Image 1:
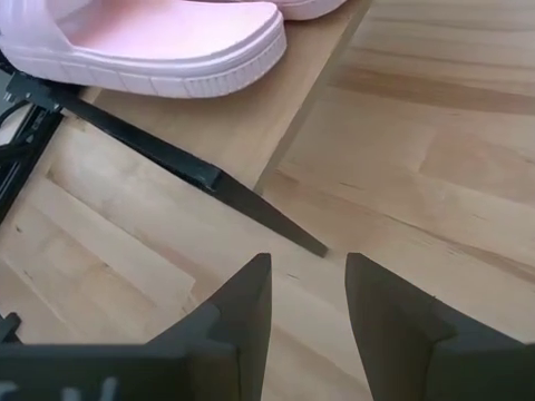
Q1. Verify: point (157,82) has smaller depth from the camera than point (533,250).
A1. Yes

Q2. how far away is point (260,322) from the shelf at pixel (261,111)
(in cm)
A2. About 17.7 centimetres

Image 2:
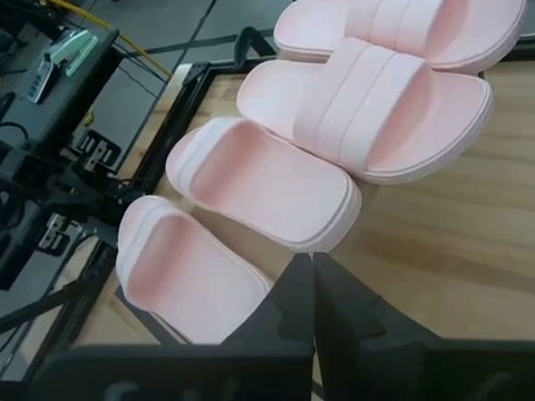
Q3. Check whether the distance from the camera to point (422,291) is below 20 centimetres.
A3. No

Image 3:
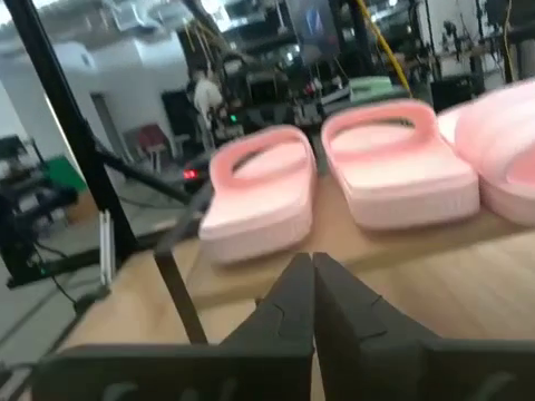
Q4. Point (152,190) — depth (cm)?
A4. About 83.2 centimetres

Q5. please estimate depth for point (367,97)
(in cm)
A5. About 105.2 centimetres

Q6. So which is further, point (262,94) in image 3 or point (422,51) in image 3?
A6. Point (422,51) in image 3

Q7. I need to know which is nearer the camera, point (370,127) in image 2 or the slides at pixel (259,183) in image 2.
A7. Point (370,127) in image 2

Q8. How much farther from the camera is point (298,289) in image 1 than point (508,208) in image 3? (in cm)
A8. 15.2 centimetres

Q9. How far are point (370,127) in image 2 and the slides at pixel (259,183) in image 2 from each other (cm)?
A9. About 11.7 centimetres

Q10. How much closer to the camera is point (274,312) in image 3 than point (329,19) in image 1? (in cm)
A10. 16.5 centimetres

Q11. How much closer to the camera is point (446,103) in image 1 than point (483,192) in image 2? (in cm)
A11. 5.1 centimetres

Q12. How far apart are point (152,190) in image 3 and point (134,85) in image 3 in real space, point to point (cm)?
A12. About 448.8 centimetres

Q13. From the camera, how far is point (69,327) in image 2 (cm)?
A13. About 71.0 centimetres

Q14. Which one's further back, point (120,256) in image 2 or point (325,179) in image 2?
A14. Point (120,256) in image 2

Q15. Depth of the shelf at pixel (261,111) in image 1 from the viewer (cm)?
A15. About 23.4 centimetres

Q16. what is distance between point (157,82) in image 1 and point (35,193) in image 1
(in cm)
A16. About 51.0 centimetres

